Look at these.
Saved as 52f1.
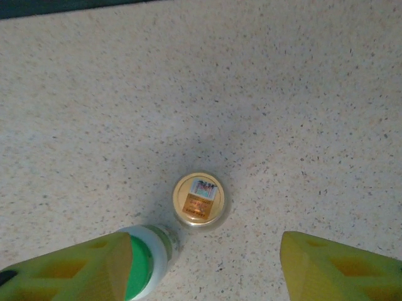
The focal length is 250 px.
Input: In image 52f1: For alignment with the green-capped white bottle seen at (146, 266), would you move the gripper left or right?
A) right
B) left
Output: B) left
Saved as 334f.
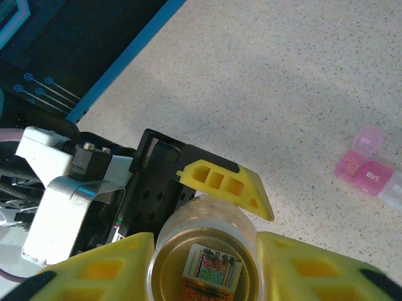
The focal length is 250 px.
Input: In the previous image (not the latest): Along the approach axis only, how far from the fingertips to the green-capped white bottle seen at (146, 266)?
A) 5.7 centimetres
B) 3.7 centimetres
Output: B) 3.7 centimetres
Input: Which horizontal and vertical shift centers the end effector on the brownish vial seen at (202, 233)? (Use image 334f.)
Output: left 0.1 centimetres, up 1.0 centimetres
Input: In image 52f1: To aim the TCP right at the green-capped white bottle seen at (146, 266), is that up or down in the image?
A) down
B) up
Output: A) down
